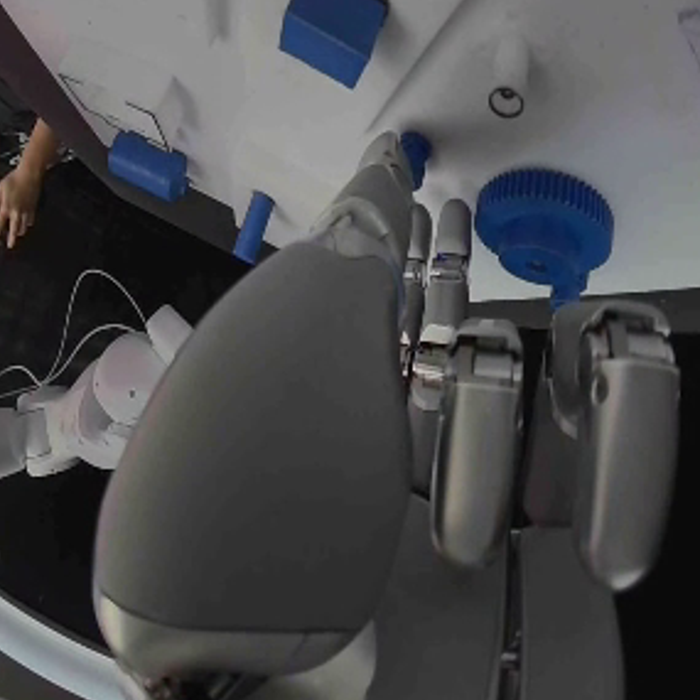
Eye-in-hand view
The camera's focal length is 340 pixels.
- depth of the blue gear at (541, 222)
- 11.0 cm
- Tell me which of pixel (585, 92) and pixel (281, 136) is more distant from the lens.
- pixel (281, 136)
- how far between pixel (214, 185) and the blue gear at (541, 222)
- 25.6 cm
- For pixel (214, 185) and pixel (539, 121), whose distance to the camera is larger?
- pixel (214, 185)
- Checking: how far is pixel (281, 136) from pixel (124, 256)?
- 151.6 cm
